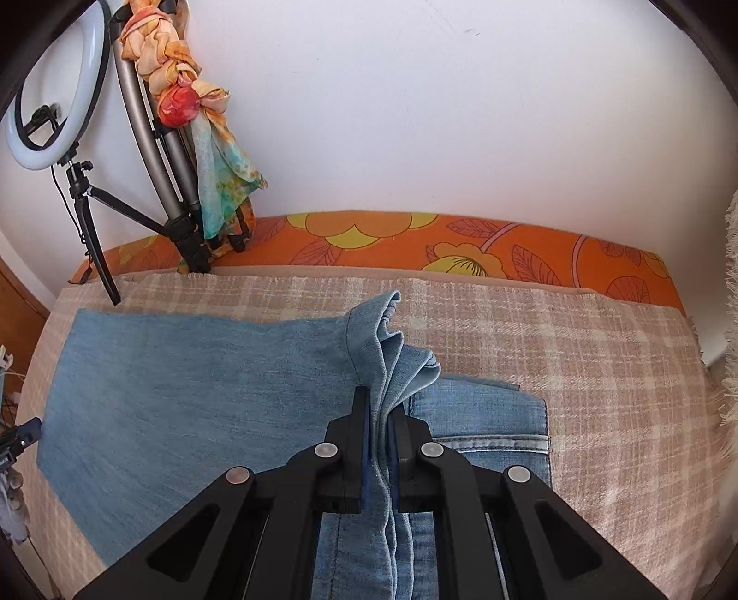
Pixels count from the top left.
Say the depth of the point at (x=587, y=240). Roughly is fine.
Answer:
0.24 m
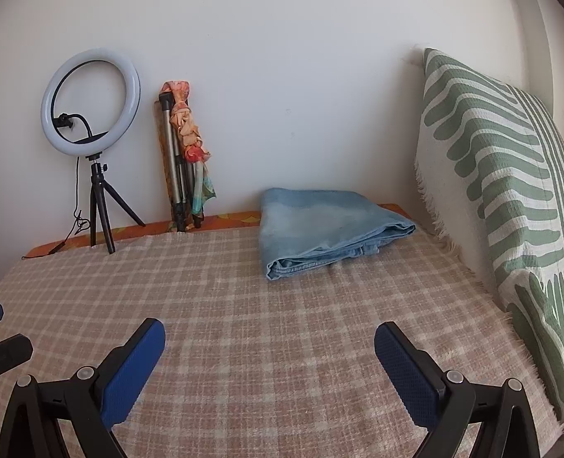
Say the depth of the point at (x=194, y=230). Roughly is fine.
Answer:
0.55 m
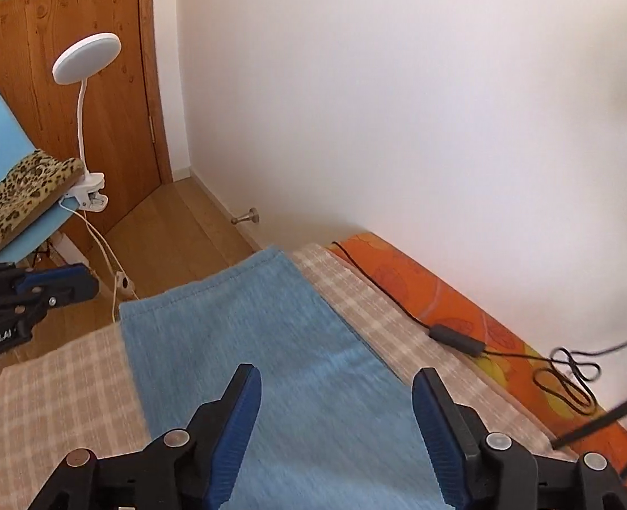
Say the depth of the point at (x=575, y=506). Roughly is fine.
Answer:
0.05 m
